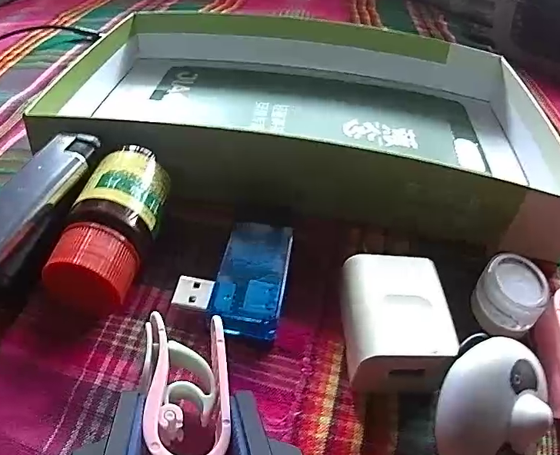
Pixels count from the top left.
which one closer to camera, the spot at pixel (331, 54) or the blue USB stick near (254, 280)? the blue USB stick near (254, 280)
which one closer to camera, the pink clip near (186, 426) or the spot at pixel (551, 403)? the pink clip near (186, 426)
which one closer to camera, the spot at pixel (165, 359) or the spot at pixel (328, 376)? the spot at pixel (165, 359)
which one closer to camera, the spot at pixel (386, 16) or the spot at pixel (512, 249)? the spot at pixel (512, 249)
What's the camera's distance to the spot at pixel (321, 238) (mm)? 184 millimetres
